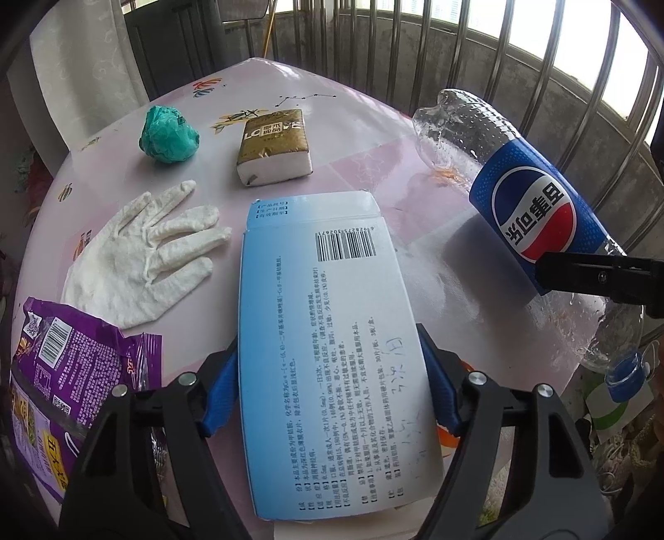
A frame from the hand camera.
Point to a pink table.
column 373, row 124
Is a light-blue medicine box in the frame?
yes
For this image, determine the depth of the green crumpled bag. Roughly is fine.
171 millimeters
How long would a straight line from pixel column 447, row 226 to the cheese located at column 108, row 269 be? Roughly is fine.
not in frame
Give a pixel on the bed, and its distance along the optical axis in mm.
can't see any bed
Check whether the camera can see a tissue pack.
yes
